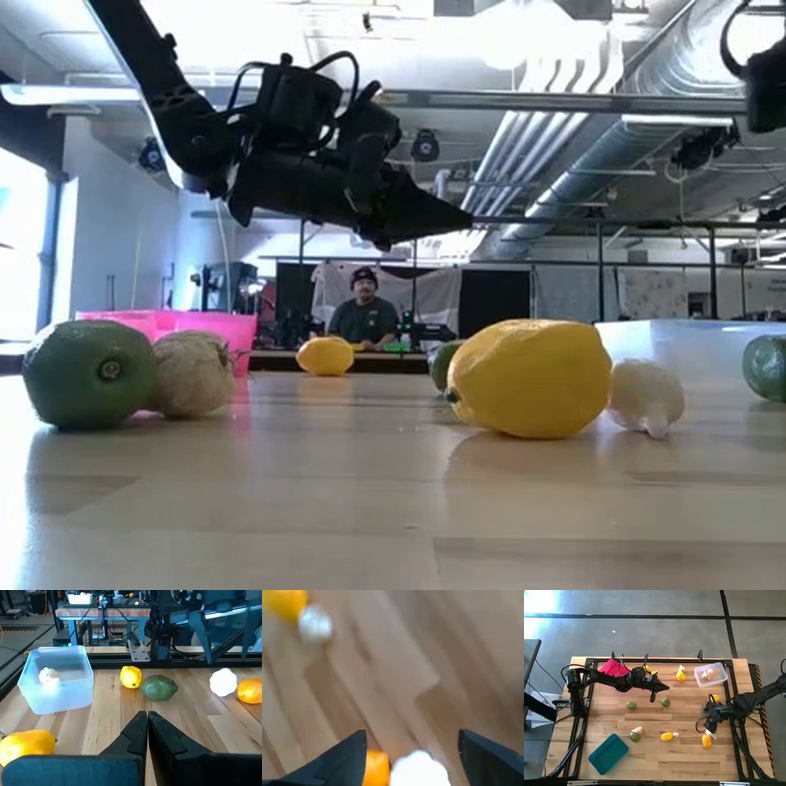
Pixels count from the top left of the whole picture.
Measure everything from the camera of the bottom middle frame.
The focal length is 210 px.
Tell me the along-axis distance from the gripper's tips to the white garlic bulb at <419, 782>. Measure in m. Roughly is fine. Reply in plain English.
The remaining forward travel before the fingers are even with the white garlic bulb at <419, 782> is 0.03 meters.
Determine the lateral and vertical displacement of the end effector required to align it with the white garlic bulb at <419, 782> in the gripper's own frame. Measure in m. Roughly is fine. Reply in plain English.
Pointing the fingers straight at the white garlic bulb at <419, 782> calls for a shift of 0.01 meters right and 0.06 meters down.
